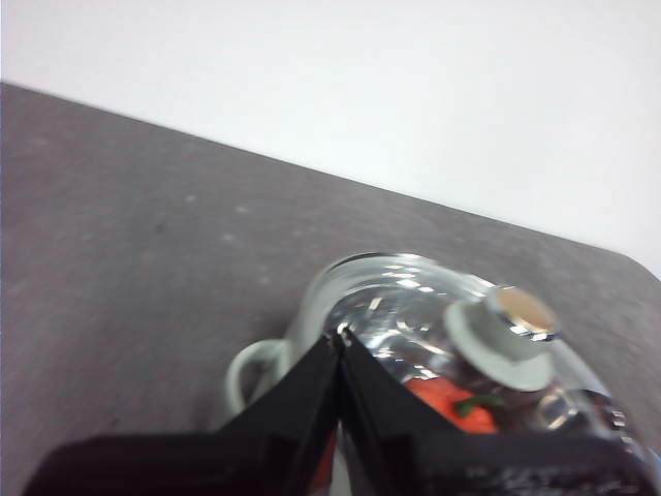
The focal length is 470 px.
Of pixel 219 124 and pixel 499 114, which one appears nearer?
pixel 219 124

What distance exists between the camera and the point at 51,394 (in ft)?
1.089

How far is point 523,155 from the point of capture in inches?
35.39

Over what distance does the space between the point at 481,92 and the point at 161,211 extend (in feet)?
1.871

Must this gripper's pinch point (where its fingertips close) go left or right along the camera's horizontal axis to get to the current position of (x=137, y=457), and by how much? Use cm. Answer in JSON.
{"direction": "left", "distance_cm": 2.3}

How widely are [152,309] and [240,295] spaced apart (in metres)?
0.091

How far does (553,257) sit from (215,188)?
0.659 meters

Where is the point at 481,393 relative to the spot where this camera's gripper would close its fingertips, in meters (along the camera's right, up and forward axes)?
(0.087, -0.061, 0.153)

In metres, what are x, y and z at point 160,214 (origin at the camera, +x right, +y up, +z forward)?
(-0.209, 0.040, 0.554)

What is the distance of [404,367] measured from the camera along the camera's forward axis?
35.3cm

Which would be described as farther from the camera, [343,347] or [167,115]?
[167,115]

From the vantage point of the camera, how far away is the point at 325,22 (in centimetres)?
70.9

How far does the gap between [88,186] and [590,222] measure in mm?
961

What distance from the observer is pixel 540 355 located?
0.279 m

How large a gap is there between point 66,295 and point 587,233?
1.005 m

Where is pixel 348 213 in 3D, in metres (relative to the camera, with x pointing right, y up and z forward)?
(0.016, 0.056, 0.743)

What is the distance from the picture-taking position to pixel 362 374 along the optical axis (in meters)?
0.100

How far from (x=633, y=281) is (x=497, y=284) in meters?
0.445

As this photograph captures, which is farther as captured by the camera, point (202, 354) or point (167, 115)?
point (167, 115)

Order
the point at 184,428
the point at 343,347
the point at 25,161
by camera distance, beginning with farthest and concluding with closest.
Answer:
the point at 25,161 > the point at 184,428 > the point at 343,347

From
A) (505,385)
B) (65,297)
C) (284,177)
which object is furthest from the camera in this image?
(284,177)

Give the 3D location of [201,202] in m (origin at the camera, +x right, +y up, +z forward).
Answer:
(-0.176, 0.060, 0.608)

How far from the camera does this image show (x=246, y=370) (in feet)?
0.863

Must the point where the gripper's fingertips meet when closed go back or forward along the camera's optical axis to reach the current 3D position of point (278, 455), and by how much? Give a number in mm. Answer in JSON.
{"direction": "back", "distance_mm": 71}

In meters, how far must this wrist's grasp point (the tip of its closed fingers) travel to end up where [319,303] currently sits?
0.175

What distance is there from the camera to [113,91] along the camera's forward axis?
705 mm

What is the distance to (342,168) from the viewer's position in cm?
85.7
